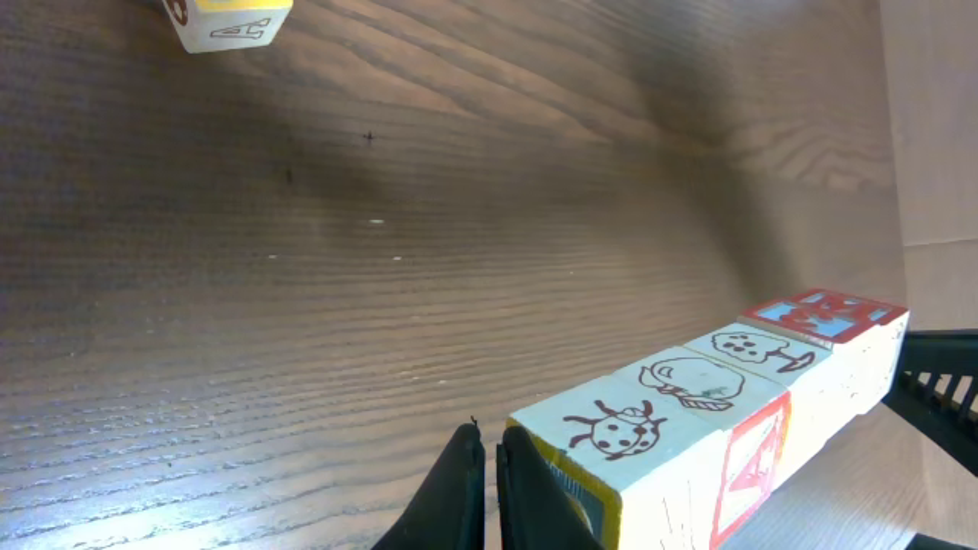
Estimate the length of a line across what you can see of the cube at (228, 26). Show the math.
Physical size: about 3.3 cm
Endpoints: (174, 26), (280, 26)
Apparent size = 280 - 174 = 106 px
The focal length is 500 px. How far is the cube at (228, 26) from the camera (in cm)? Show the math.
Depth = focal length * physical size / apparent size = 500 * 3.3 / 106 = 15.6 cm
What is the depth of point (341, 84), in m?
0.20
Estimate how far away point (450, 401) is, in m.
0.23
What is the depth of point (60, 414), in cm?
14.3
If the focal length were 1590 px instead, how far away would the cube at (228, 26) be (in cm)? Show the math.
Depth = focal length * physical size / apparent size = 1590 * 3.3 / 106 = 49.5 cm
